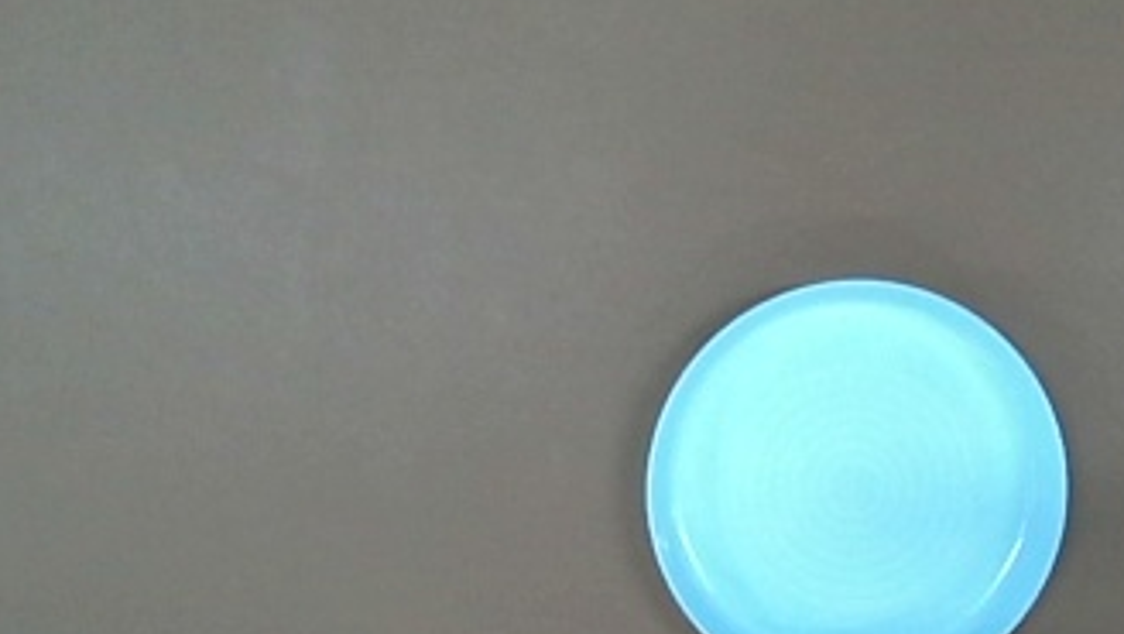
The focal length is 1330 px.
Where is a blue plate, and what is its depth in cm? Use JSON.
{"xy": [854, 467], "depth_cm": 59.9}
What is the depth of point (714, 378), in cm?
59.0
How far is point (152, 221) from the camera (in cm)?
58.5
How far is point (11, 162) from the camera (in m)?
0.58
